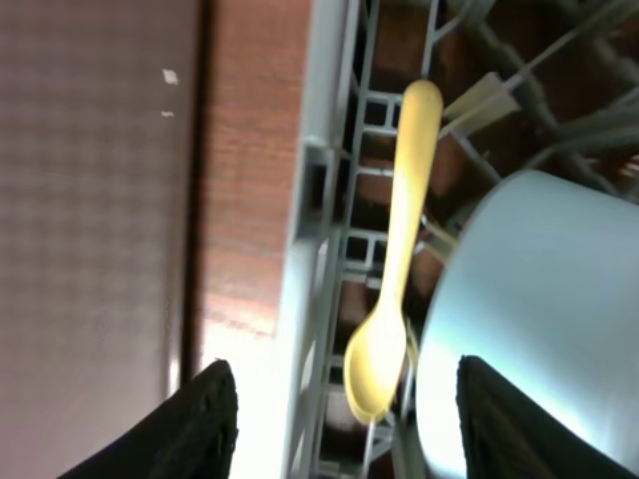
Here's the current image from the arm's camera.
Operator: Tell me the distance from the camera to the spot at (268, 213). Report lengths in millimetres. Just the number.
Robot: 232
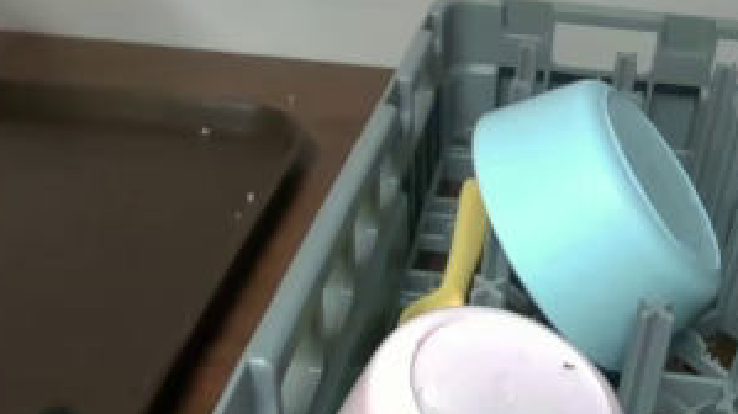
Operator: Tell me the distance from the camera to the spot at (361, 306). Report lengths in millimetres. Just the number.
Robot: 302
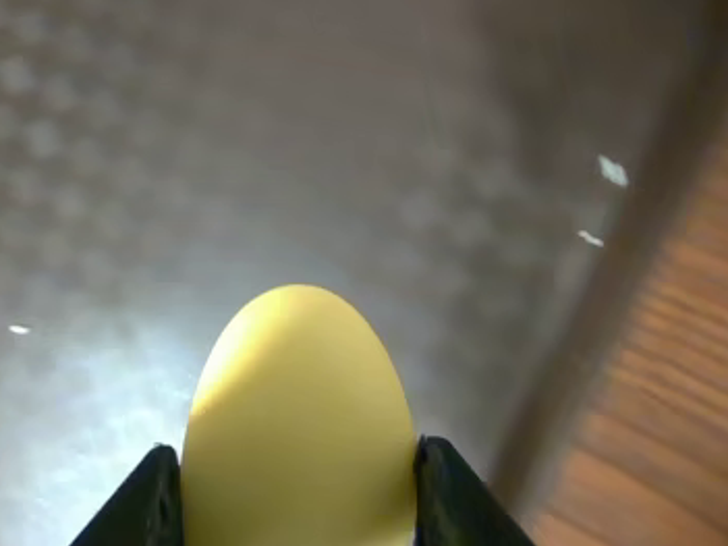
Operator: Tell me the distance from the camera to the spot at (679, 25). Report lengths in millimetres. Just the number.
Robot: 215
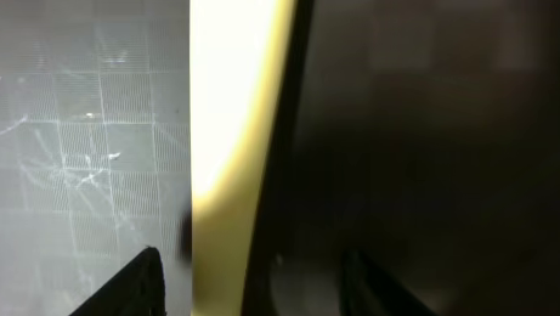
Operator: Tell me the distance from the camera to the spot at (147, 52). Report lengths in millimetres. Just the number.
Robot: 89
